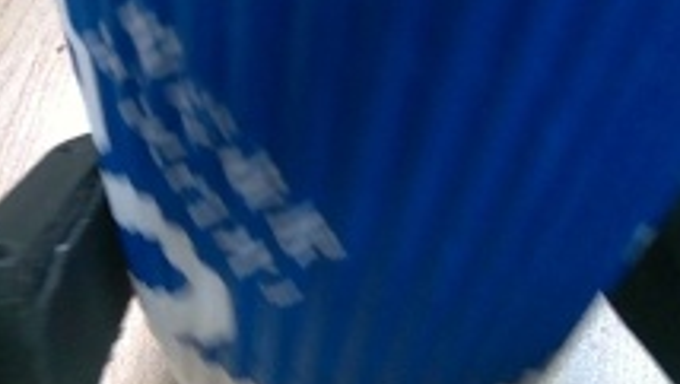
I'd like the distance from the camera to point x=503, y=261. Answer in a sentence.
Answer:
The z-distance from the camera to point x=503, y=261 is 6.0 cm.
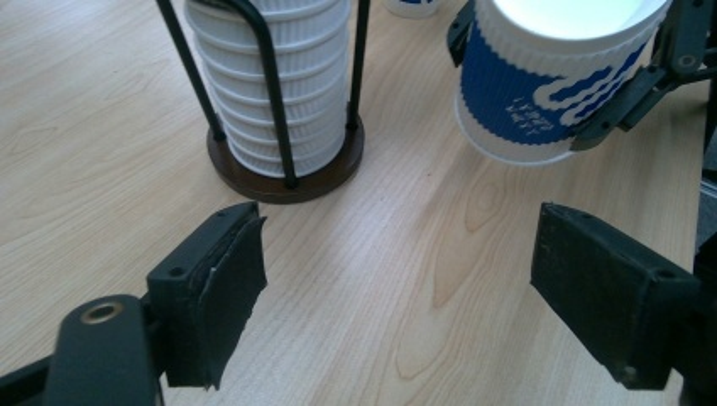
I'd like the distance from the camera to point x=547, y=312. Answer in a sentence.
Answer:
The z-distance from the camera to point x=547, y=312 is 20.7 cm.
